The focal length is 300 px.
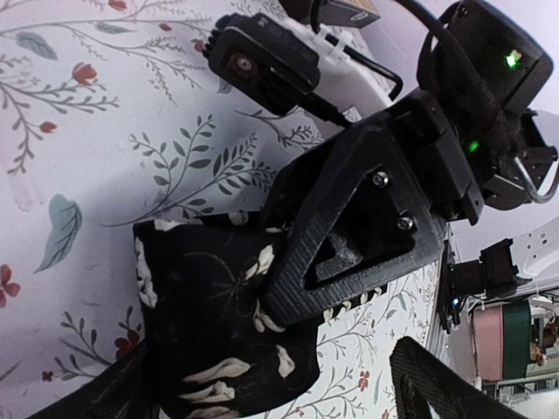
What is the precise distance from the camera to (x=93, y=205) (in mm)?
93

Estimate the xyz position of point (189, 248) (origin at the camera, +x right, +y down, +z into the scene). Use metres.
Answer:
(-0.024, 0.012, 0.080)

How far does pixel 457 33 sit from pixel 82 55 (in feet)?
0.62

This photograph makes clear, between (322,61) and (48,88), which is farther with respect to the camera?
(322,61)

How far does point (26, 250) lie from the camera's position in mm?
71

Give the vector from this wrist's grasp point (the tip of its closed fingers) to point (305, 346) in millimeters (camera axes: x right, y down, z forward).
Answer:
(9, -3, 1)

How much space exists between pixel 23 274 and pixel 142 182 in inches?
2.33

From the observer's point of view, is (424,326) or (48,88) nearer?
(48,88)

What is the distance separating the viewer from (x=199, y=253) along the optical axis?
3.16 inches

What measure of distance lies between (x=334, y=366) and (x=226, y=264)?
134mm

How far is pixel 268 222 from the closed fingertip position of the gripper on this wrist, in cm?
6.4

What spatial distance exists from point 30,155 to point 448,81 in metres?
0.20

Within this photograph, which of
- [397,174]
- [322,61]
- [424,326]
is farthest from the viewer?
[424,326]

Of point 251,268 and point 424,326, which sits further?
point 424,326

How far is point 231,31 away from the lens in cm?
11.2

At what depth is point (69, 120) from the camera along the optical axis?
9.2 centimetres

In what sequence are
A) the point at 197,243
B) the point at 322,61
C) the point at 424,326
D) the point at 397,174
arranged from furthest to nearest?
the point at 424,326 > the point at 322,61 > the point at 397,174 > the point at 197,243

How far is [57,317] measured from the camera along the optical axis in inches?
2.89

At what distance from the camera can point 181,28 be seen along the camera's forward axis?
0.15 metres

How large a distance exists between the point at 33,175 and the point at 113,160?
3.3cm

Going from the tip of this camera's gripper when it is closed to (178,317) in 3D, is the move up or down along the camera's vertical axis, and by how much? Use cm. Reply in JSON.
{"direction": "up", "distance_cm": 2.0}

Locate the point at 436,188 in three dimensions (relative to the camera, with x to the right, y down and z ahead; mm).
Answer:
(65, -7, 110)

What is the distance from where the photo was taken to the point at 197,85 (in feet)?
0.48

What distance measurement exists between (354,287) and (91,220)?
0.315 feet

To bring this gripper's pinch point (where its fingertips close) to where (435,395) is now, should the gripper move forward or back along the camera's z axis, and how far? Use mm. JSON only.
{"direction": "back", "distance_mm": 32}

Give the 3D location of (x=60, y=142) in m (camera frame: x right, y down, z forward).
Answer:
(-0.079, -0.023, 0.088)

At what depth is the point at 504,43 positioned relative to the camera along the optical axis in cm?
10.6
